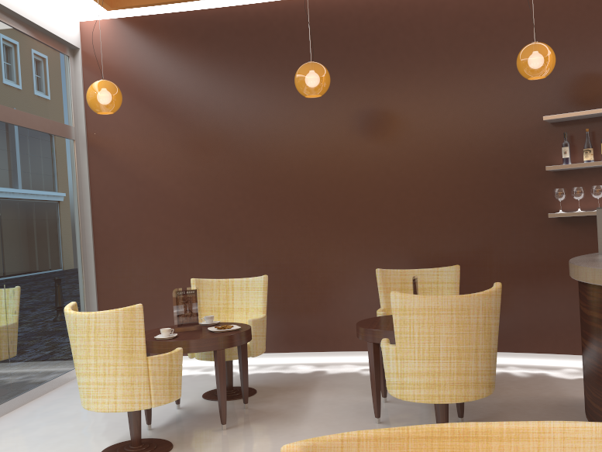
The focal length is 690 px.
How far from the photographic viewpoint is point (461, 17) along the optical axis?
21.9ft

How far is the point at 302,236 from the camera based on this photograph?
7.21 metres

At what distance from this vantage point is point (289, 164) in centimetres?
723

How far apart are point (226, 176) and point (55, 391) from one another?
2737mm

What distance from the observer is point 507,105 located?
21.4 feet

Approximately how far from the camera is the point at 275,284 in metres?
7.27

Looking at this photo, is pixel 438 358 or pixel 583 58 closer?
pixel 438 358

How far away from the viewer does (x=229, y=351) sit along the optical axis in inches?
225

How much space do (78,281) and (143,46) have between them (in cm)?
261

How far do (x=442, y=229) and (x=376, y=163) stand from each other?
0.94 meters

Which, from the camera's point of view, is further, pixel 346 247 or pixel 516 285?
pixel 346 247

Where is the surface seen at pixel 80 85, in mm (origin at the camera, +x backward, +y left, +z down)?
(-7526, 2405, -1527)

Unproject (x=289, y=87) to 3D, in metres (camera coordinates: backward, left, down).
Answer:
(-7.22, 0.12, -1.44)

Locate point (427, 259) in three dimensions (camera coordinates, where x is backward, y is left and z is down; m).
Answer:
(-6.86, -1.26, 0.33)

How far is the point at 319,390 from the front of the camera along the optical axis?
19.5 ft

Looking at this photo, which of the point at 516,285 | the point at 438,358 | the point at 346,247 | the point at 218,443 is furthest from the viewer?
the point at 346,247

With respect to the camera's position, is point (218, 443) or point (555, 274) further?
point (555, 274)

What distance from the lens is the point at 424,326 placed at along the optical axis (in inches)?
156

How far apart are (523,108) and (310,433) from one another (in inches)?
144

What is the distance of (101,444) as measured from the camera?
15.7 feet

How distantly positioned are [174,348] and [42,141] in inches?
118

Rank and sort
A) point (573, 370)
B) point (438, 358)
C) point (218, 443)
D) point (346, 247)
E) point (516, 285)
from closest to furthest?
point (438, 358) < point (218, 443) < point (573, 370) < point (516, 285) < point (346, 247)

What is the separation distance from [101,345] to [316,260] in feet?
10.8
